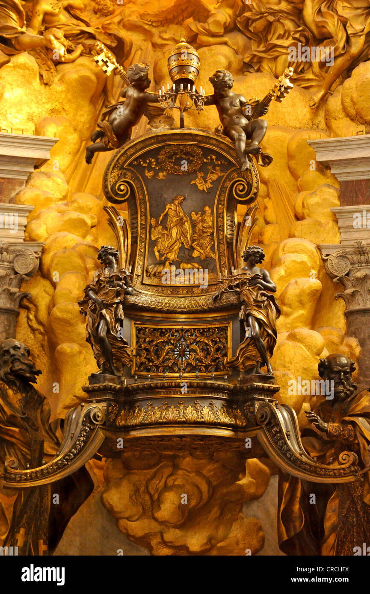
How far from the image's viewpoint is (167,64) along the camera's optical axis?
1297 centimetres

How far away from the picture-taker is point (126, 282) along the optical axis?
11406 mm

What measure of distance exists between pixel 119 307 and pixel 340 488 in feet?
10.7

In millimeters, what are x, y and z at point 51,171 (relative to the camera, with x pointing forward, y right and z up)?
(13750, -1869, 1758)

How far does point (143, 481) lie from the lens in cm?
1252

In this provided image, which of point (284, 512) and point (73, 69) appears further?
point (73, 69)

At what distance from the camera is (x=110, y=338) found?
36.4ft

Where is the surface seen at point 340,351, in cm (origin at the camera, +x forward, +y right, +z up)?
(1248, 197, -69)

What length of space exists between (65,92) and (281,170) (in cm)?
331

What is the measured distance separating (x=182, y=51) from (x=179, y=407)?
4587mm

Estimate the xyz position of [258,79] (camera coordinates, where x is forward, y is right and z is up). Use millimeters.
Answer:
(14250, 1062, 3163)

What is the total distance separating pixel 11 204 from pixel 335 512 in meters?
5.85

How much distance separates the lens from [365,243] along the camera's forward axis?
12.8 metres

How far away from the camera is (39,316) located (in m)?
13.1

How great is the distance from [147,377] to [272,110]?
15.6ft

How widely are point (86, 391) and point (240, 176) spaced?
10.9ft

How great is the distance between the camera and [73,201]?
13.7 m

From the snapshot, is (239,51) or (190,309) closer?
(190,309)

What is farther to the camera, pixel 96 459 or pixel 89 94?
pixel 89 94

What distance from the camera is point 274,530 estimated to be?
40.8 feet

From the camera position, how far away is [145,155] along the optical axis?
12.4m
